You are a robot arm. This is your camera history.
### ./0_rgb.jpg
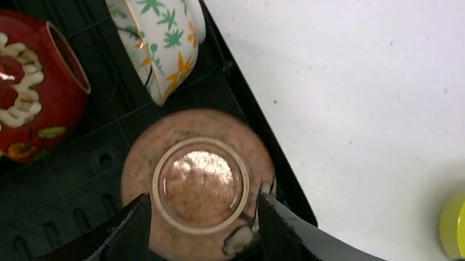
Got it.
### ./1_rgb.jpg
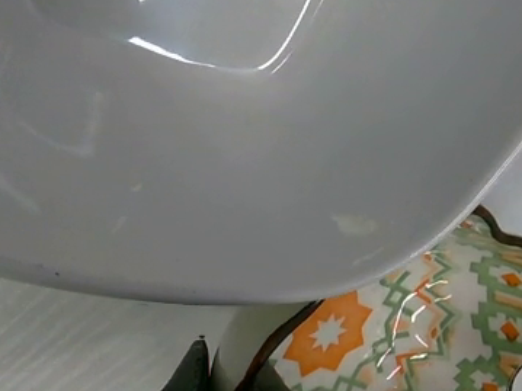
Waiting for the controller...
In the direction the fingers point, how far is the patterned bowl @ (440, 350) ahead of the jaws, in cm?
About 1 cm

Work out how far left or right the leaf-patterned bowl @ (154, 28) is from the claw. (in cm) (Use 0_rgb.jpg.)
Left by 3 cm

